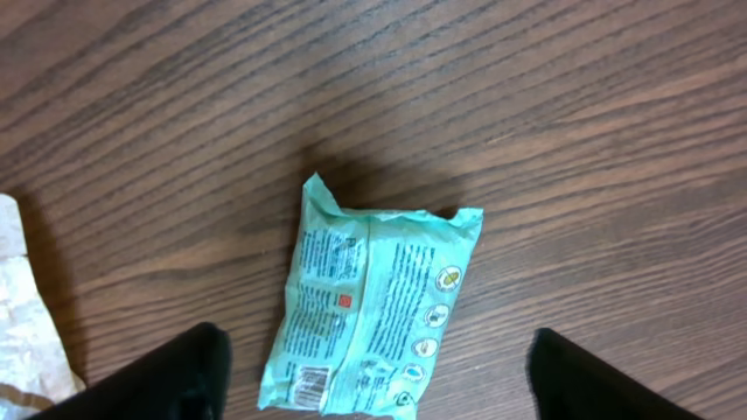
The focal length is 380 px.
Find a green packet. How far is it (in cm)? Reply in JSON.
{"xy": [379, 263], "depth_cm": 15.1}
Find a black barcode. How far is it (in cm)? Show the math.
Position in the image: (309, 390)
Opposite edges: (296, 384), (325, 390)
Apparent span = √((325 - 296)² + (390 - 384)²) = 30 px
Actual span ≈ 1.4 cm
Distance from the camera = focal length × actual span / apparent span = 380 × 1.4 / 30 = 17.7 cm
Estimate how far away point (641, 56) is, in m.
0.167
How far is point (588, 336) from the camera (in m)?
0.206
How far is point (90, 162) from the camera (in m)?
0.169
